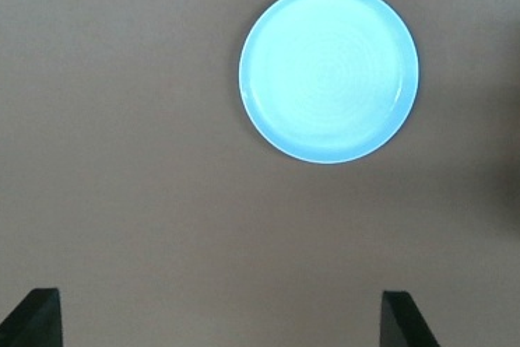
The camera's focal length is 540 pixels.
Query: Need depth of the blue plate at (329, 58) from the camera. Tell me briefly.
Result: 57.2 cm from the camera.
Query: Does reaching the blue plate mean moving the hand left or right? Tell me briefly.
Result: Pretty sure it's right.
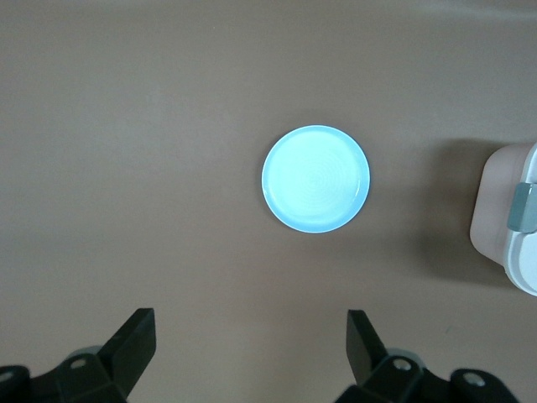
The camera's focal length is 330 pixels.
Query: Need depth of the blue plate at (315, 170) from the camera. Tell me briefly.
Result: 57.1 cm from the camera.
Query: Does reaching the blue plate mean moving the hand left or right? Tell me briefly.
Result: Pretty sure it's right.
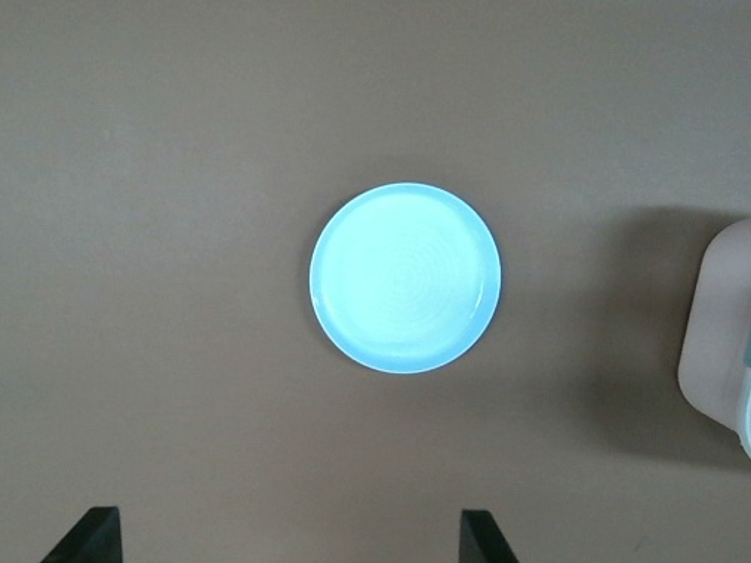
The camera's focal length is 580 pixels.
Query: Need depth of the blue plate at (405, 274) from the camera. Tell me briefly.
Result: 57.1 cm from the camera.
Query: Does reaching the blue plate mean moving the hand left or right? Tell me briefly.
Result: Pretty sure it's right.
